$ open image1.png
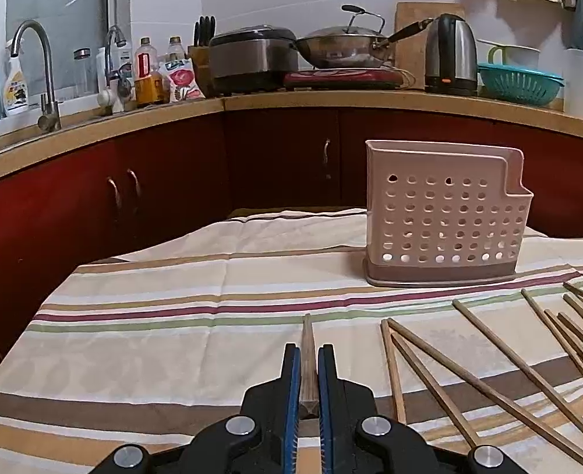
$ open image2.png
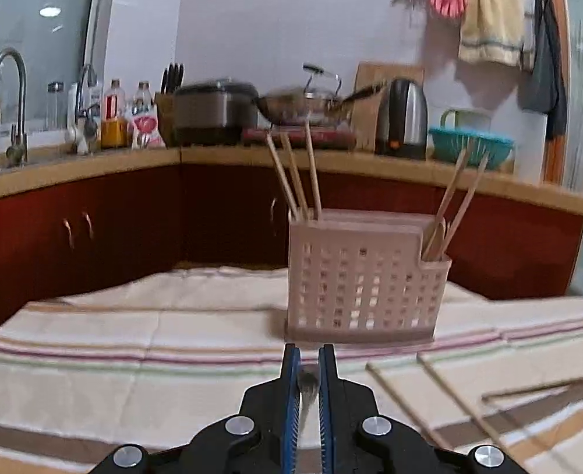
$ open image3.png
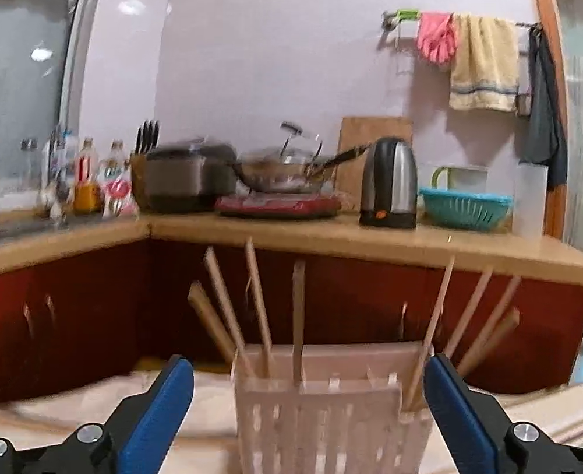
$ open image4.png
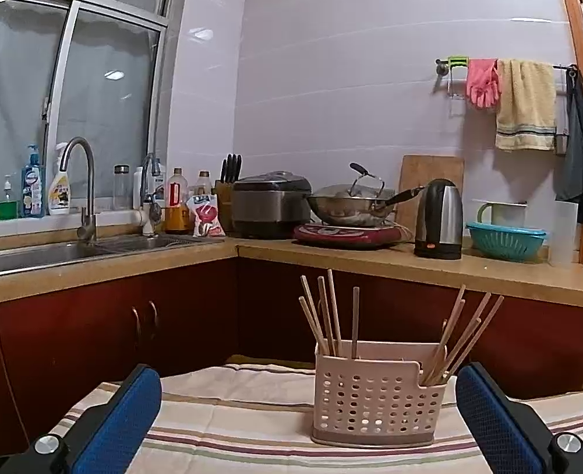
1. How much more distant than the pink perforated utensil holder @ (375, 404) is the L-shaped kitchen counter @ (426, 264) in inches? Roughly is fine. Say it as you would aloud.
Eighteen inches
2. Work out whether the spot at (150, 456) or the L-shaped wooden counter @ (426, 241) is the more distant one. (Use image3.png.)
The L-shaped wooden counter @ (426, 241)
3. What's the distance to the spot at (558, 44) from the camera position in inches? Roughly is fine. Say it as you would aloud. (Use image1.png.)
Thirty-four inches
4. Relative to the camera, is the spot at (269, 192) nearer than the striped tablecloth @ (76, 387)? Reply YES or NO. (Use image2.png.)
NO
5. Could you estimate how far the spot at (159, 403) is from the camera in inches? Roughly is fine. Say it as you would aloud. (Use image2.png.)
Eleven inches
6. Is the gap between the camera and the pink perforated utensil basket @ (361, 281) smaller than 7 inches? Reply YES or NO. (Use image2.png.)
NO
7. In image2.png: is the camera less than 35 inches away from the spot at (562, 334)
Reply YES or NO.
YES
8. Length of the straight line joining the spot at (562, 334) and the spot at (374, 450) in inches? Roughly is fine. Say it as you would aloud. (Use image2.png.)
Twenty-one inches
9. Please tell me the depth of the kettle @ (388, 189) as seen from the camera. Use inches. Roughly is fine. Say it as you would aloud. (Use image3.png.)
Thirty-three inches
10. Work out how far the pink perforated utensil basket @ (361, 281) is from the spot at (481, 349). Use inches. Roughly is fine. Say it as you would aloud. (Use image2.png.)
Seven inches
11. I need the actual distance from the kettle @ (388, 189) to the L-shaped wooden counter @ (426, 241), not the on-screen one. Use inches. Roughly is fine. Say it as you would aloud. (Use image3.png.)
Seven inches
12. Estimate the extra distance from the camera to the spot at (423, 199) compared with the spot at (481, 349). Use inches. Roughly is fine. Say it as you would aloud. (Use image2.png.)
Fifteen inches
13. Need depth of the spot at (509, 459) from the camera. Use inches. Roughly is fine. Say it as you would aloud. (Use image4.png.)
Three inches
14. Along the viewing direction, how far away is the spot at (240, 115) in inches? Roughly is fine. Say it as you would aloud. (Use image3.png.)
Fifty-seven inches
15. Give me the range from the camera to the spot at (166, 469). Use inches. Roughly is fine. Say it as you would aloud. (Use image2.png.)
Two inches
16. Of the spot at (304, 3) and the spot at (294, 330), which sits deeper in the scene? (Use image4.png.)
The spot at (304, 3)
